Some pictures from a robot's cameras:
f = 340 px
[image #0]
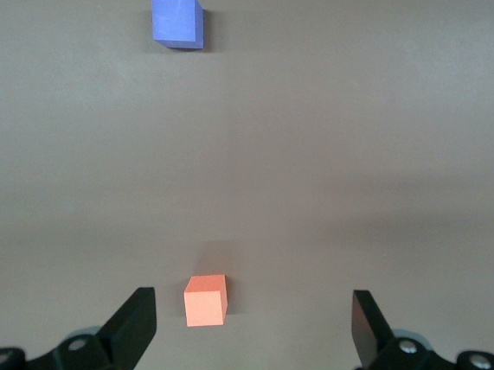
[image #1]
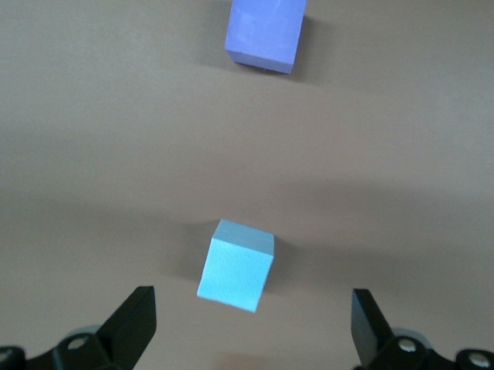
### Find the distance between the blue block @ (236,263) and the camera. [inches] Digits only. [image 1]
12.2

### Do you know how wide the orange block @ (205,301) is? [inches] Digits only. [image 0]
2.9

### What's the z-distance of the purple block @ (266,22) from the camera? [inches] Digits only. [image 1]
10.9

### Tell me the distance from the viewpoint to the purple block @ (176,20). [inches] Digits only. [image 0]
18.3

